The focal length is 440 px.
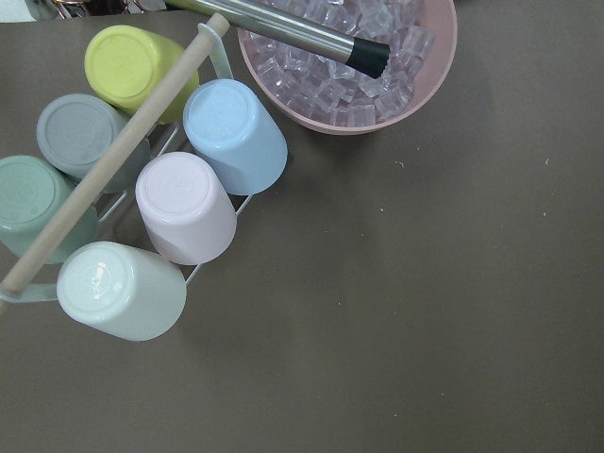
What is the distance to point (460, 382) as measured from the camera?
46.2 centimetres

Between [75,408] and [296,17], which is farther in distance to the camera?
[75,408]

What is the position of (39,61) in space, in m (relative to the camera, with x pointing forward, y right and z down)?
(0.471, -0.284, -0.180)

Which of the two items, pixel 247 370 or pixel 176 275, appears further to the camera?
pixel 247 370

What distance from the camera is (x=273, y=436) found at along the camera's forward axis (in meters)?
0.446

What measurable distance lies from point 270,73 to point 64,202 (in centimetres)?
21.7

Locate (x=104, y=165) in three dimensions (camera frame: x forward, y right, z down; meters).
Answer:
(0.290, -0.131, -0.042)

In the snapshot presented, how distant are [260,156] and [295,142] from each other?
147mm

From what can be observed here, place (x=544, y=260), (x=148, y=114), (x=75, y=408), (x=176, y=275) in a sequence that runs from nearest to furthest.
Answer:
(x=148, y=114) → (x=176, y=275) → (x=75, y=408) → (x=544, y=260)

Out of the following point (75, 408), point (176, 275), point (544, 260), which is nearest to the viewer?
point (176, 275)

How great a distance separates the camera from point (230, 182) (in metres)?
0.359

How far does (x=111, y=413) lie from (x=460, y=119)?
0.482 metres

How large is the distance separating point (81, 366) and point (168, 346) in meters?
0.088

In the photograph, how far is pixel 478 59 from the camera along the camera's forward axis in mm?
498

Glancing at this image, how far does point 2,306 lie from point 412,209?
14.79 inches

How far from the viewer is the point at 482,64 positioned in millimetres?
497

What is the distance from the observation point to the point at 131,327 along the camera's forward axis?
1.041 feet

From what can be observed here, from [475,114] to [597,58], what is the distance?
165 mm

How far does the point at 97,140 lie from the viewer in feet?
1.014

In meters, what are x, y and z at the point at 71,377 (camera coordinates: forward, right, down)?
(0.441, -0.233, 0.149)

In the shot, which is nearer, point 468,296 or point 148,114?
point 148,114

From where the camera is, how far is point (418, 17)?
1.455 ft

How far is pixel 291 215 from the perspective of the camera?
469 mm
